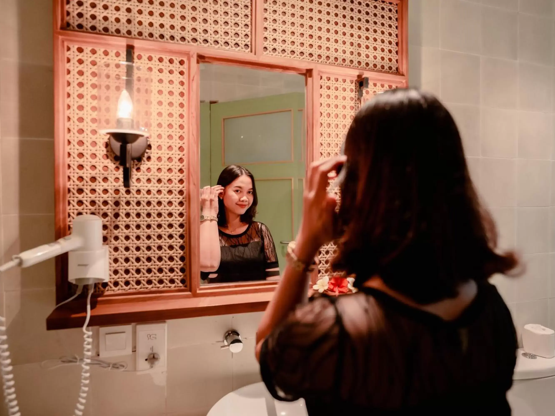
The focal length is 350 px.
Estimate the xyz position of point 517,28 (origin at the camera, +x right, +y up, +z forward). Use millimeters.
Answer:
(930, 697, 1383)

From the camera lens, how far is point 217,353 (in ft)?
3.30

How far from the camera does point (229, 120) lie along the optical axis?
1.01 metres

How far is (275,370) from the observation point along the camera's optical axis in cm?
50

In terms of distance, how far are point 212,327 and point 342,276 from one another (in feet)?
1.79

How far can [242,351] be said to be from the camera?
3.40ft

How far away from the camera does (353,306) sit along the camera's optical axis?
0.49 m

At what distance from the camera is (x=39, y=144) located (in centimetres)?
85

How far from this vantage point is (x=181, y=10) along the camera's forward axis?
3.03 ft

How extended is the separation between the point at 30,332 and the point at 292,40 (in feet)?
3.50

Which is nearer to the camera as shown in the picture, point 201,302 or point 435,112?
point 435,112

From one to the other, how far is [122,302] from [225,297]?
0.27 metres

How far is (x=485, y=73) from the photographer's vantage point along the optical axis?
4.38 ft

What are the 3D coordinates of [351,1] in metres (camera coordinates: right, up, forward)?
(0.23, 0.65, 1.10)

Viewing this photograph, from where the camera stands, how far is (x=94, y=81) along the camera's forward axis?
85 cm

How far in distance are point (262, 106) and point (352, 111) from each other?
0.96 feet

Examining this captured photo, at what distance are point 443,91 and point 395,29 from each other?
11.5 inches

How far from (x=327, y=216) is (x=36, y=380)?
2.82 ft

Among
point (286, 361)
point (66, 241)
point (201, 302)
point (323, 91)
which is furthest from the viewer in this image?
point (323, 91)

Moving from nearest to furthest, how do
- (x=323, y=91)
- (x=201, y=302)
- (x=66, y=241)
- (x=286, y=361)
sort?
(x=286, y=361) → (x=66, y=241) → (x=201, y=302) → (x=323, y=91)

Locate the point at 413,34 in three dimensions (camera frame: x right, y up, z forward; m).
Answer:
(0.47, 0.60, 1.23)

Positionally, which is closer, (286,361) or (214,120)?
(286,361)
